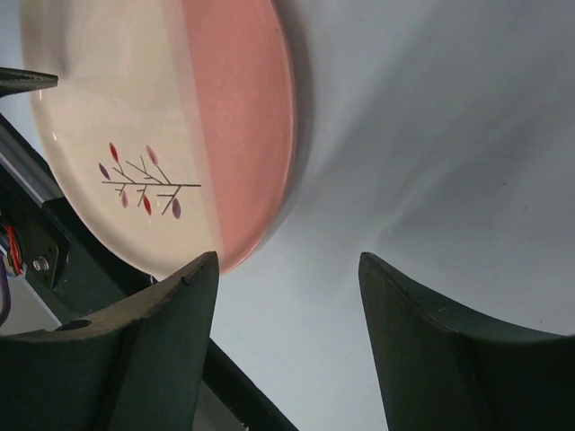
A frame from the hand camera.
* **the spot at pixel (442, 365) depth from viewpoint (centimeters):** 6.7
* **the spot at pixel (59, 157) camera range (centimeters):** 25.5
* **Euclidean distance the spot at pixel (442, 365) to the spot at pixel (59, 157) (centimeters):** 28.3
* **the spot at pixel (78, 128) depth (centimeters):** 23.7
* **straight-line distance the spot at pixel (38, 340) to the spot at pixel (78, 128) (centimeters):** 23.7
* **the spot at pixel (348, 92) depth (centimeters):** 14.3
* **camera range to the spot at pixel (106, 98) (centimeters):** 21.5
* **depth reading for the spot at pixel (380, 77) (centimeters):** 13.6
